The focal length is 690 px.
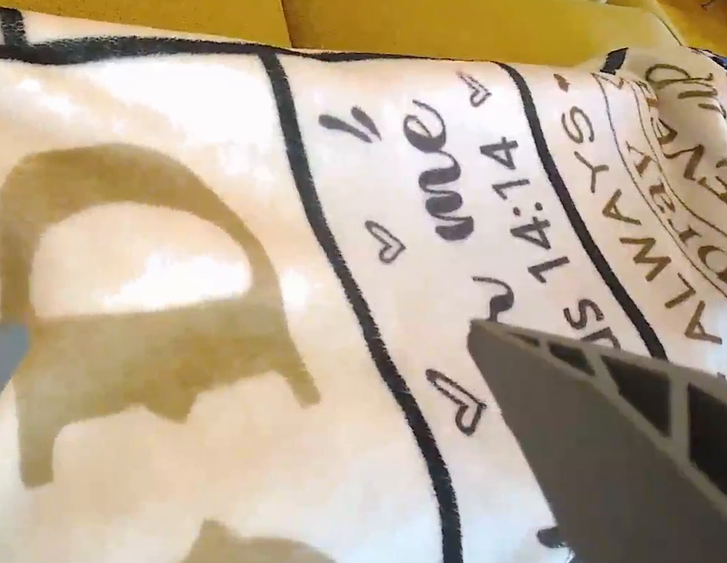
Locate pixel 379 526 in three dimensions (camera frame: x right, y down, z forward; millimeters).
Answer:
(7, 92, 271)

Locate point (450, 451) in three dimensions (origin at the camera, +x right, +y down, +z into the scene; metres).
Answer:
(0.037, 0.071, 0.303)

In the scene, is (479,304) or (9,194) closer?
(9,194)

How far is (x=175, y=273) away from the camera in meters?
0.261

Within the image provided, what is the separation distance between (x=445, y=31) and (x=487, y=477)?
413 millimetres

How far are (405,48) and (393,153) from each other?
0.731 ft

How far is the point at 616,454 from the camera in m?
0.087

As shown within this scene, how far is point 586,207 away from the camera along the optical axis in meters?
0.435

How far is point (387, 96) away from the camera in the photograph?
1.218 ft

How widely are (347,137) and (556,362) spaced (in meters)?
0.268

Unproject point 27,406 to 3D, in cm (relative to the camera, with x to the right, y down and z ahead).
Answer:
(-10.3, 4.2, 20.7)

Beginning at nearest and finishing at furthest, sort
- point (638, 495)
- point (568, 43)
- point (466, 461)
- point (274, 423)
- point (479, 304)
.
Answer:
point (638, 495) → point (274, 423) → point (466, 461) → point (479, 304) → point (568, 43)

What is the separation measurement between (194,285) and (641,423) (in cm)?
20.5

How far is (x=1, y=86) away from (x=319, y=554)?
21.9cm

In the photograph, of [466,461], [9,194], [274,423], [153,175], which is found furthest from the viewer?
[466,461]

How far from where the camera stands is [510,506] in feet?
1.021

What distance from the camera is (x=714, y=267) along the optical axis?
17.90 inches

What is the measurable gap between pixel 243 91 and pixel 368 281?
0.358 ft

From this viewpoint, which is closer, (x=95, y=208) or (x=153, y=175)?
(x=95, y=208)

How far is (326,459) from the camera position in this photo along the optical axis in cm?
26.6

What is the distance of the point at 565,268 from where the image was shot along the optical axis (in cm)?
40.7

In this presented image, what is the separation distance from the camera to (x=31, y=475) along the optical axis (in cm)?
20.1
